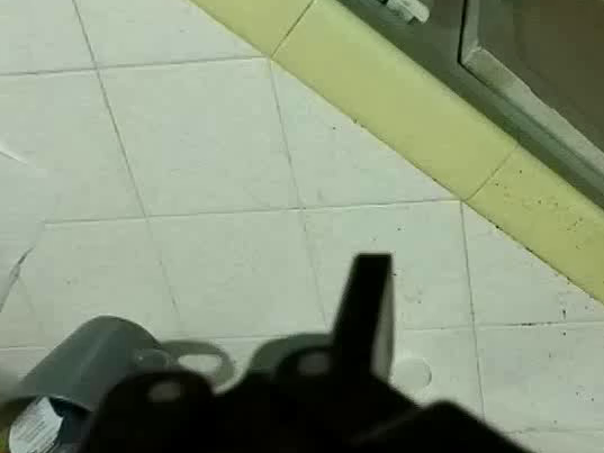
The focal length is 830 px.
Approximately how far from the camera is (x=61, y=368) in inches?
23.39

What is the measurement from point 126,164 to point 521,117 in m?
0.27

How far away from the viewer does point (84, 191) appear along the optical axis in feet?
1.96

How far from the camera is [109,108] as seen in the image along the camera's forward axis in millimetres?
558

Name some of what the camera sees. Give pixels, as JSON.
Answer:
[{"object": "small pale round disc", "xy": [413, 374]}]

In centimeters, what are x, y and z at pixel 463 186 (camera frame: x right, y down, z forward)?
(10.7, -2.7, 53.7)

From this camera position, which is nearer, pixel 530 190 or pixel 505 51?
pixel 530 190

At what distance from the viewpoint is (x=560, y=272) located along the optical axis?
0.56 metres

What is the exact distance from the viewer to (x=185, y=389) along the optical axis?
4.46 inches

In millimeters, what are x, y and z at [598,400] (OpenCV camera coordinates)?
(228, 136, 614)

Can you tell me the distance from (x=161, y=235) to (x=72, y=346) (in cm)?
10.2

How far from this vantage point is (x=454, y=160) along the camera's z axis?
527 mm

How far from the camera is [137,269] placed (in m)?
0.63

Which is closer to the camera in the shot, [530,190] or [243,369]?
[530,190]

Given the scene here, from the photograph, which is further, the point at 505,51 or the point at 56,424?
the point at 505,51

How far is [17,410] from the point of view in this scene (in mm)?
582

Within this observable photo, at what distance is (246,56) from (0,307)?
0.960 ft

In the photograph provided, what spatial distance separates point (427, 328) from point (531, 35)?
27.7 cm
